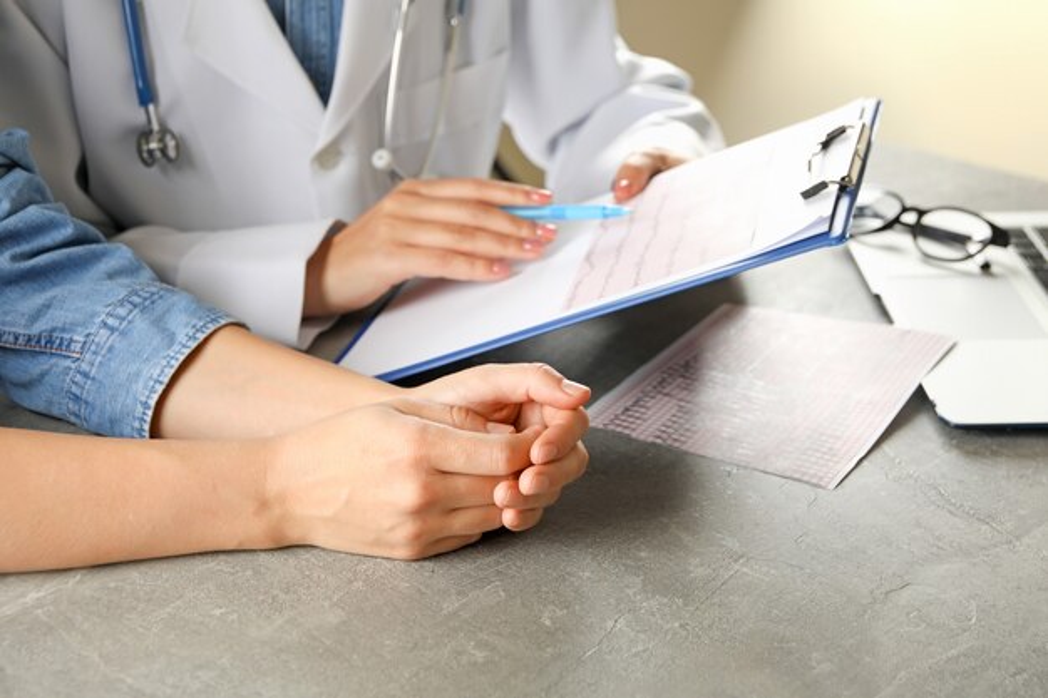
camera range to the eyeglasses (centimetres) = 116
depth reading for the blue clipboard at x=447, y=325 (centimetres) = 103
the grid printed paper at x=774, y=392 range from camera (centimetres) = 101
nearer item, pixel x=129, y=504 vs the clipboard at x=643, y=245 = pixel x=129, y=504
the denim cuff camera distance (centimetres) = 95
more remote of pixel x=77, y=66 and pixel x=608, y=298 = pixel x=77, y=66
